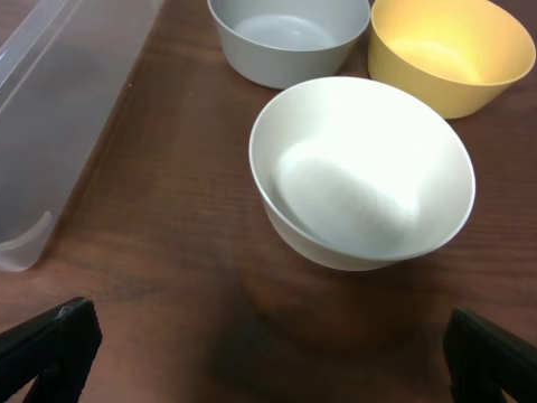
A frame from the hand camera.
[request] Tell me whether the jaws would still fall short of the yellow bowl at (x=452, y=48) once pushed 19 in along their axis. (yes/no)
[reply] no
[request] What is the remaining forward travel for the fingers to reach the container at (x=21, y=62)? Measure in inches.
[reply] 3.4 in
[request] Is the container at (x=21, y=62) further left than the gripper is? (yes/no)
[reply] yes
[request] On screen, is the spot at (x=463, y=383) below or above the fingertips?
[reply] below
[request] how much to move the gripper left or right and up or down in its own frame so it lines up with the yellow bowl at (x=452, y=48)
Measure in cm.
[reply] right by 15.7 cm / up by 6.1 cm
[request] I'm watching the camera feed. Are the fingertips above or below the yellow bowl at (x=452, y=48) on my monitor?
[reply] below
